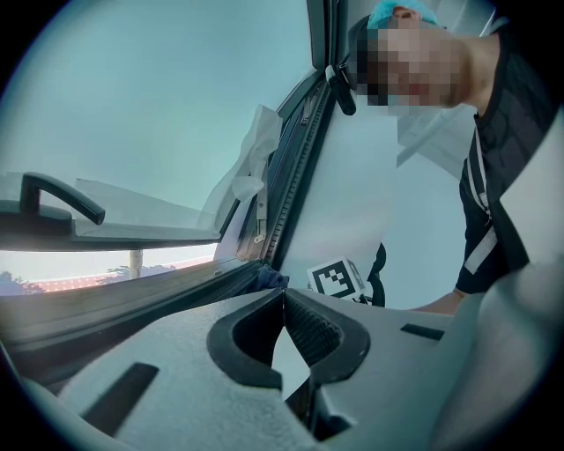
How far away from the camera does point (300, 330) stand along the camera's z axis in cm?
7.9

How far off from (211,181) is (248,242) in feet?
0.666

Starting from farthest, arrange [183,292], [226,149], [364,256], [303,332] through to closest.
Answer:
[364,256] → [226,149] → [183,292] → [303,332]

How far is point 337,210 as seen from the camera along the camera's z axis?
37.2 centimetres

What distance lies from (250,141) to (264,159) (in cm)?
6.2

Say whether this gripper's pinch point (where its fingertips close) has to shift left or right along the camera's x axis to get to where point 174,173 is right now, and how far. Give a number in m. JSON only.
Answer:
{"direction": "left", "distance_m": 0.209}

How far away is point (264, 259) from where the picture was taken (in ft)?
1.130

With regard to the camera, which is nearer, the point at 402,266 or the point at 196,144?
the point at 196,144

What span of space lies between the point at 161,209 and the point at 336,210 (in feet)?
1.399

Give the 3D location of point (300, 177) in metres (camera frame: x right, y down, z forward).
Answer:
(0.049, -0.128, 0.354)

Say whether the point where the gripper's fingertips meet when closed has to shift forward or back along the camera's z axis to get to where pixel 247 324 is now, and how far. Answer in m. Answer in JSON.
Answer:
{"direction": "back", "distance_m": 0.046}

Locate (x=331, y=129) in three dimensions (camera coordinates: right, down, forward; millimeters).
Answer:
(174, -330, 395)

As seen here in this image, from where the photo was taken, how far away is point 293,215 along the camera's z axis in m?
0.377

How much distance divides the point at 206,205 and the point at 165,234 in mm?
132

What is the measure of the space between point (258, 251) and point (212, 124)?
1.072 feet

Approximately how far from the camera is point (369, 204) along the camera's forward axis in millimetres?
353

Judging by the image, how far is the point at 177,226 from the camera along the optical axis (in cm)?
26.0

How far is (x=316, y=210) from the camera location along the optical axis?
38.5 centimetres

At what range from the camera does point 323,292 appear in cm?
17.5

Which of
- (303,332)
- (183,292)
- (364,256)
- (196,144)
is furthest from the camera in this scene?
(364,256)

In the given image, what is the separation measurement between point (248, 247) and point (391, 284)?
504 millimetres

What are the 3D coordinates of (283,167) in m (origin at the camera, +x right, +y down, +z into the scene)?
(0.003, -0.165, 0.374)

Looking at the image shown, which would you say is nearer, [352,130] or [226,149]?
[226,149]

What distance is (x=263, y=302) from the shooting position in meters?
0.081

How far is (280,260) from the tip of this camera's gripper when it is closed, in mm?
281

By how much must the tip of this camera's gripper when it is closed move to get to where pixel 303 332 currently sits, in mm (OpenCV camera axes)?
(7, 23, -33)

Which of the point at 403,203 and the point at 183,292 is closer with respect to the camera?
the point at 183,292
